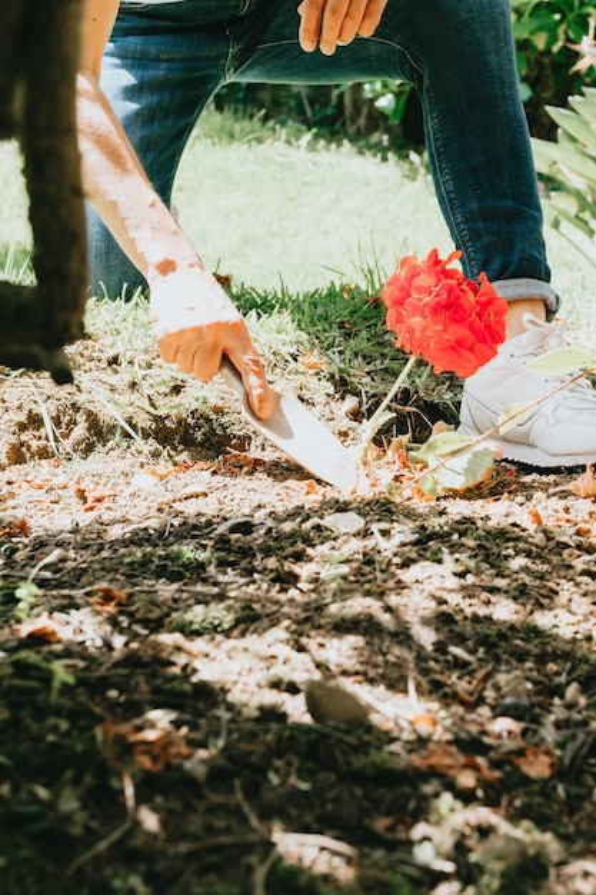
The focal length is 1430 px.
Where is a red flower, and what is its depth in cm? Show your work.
Position in the image: (445, 313)
Edge pixels: (395, 273), (493, 356)
Size in the image = sqrt((493 - 395)**2 + (356 - 273)**2) = 128 px
Physical size ~ 11.2 cm
Depth = focal length * physical size / size in the image = 1430 * 11.2 / 128 = 125.1 cm
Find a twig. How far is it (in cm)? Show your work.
Position in the image: (116, 831)
Edge pixels: (70, 875), (133, 784)
Size in the image = sqrt((133 - 70)**2 + (875 - 784)**2) = 111 px
Physical size ~ 6.5 cm
Depth = focal length * physical size / size in the image = 1430 * 6.5 / 111 = 83.7 cm
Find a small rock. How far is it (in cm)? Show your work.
Position in the image: (333, 704)
Edge pixels: (305, 691), (368, 718)
Size in the image = sqrt((368 - 305)**2 + (718 - 691)**2) = 69 px
Physical size ~ 4.4 cm
Depth = focal length * physical size / size in the image = 1430 * 4.4 / 69 = 91.2 cm
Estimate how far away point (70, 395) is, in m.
1.425
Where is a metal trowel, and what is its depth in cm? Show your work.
Position in the image: (299, 435)
Edge pixels: (219, 369), (356, 483)
Size in the image = sqrt((356 - 219)**2 + (483 - 369)**2) = 178 px
Physical size ~ 16.6 cm
Depth = focal length * physical size / size in the image = 1430 * 16.6 / 178 = 133.4 cm
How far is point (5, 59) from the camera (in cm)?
87.8
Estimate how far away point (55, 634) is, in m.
0.969
